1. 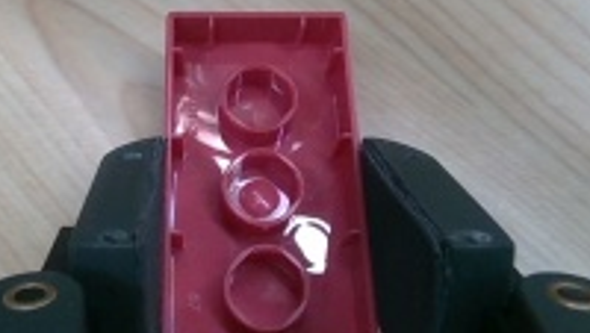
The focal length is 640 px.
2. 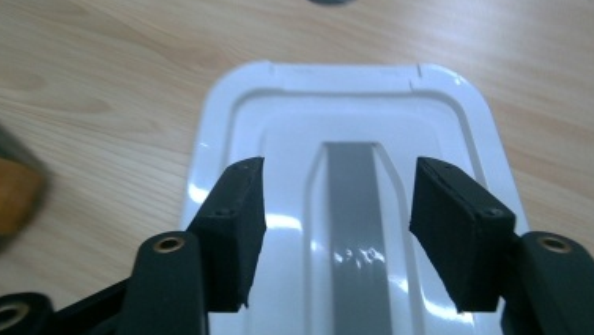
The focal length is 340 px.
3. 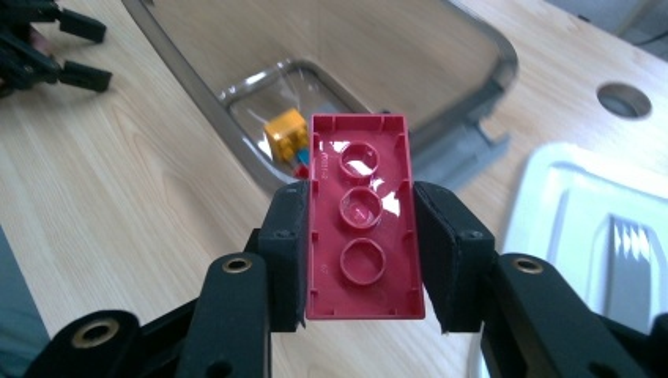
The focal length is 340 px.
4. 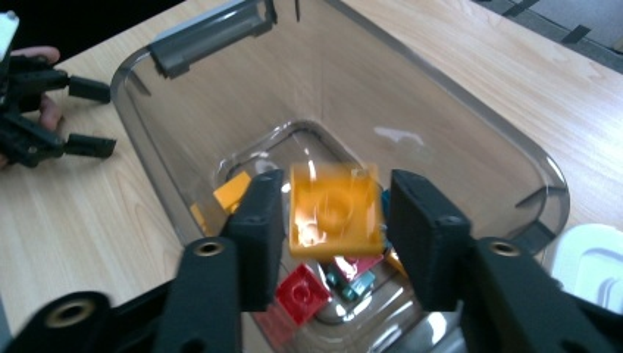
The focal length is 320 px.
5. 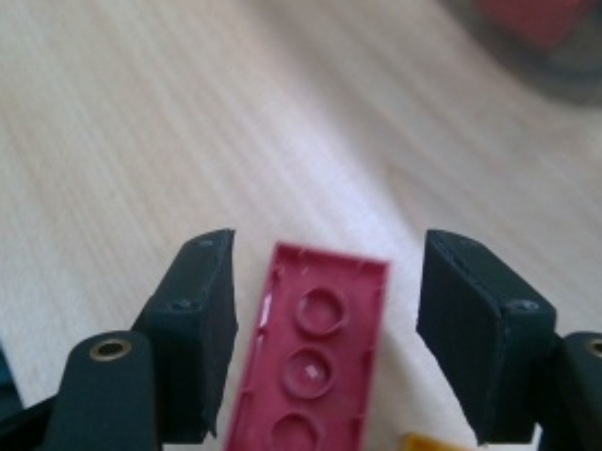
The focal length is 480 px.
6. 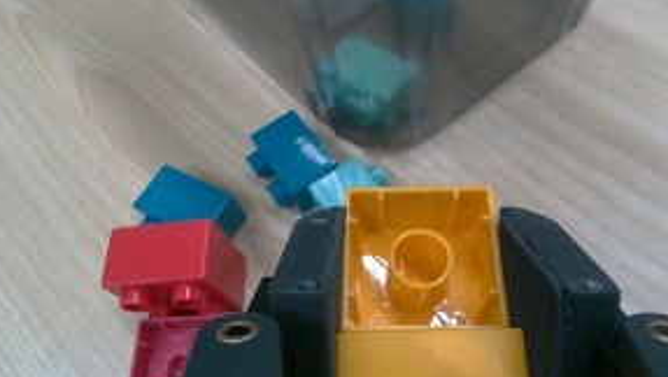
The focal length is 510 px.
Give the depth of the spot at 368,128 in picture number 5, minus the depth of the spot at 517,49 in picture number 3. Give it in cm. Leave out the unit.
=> -21.5
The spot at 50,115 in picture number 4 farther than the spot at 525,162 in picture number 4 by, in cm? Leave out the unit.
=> 16.6
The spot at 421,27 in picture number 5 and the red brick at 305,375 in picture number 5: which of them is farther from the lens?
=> spot at 421,27 in picture number 5
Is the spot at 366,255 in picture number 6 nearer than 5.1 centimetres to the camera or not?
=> no
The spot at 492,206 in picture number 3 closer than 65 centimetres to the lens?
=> yes
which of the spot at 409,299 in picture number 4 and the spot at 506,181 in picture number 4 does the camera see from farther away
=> spot at 409,299 in picture number 4
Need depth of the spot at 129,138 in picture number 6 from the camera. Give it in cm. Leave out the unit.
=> 21.8
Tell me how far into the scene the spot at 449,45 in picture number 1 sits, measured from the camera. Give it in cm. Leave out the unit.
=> 13.1
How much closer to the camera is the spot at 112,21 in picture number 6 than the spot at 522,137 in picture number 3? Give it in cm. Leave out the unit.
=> 6.0
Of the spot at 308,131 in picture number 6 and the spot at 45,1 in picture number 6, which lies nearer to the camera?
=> spot at 308,131 in picture number 6
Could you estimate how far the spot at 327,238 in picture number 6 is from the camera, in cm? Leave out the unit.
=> 8.6
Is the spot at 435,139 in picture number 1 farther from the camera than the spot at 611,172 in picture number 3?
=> no
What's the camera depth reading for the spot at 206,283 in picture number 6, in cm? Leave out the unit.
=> 14.7
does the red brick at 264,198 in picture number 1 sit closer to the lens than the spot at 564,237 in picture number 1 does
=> yes
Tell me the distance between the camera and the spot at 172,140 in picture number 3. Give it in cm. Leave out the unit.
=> 32.1
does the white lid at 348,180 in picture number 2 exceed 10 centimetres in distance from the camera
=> yes
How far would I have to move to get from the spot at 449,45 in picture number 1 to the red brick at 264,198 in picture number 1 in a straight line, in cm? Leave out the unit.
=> 6.0
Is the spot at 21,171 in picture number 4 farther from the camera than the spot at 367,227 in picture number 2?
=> yes
